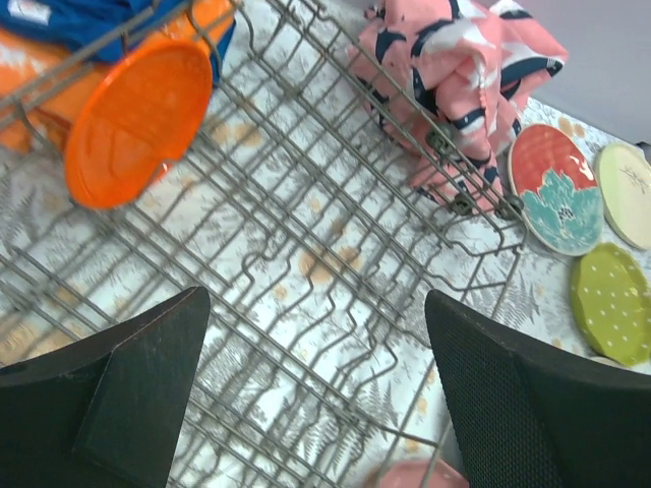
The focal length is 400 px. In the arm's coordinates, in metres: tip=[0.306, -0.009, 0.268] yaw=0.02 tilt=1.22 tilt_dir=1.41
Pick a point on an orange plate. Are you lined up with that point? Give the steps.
Orange plate: at (138, 122)
Where the gripper would land, going straight down: (194, 339)
Offset right in the image ≈ -0.073 m
Offset up in the image ≈ 0.157 m
Image right, in the arm's axes = (cos(yaw), sin(yaw)) = (cos(0.02), sin(0.02)) = (1.000, 0.020)
Image up, in the arm's axes = (-sin(yaw), cos(yaw)) = (-0.020, 1.000)
Move = offset right × image right + offset up × image up = -0.073 × (1.000, 0.020) + 0.157 × (-0.020, 1.000) = (-0.076, 0.156) m
Target = tip + move = (0.306, -0.009) + (-0.076, 0.156) = (0.230, 0.147) m
Length of the move = √((-0.076)² + 0.156²) = 0.174 m
Lined up (within 0.02 m)? 0.174 ≥ 0.02, so no
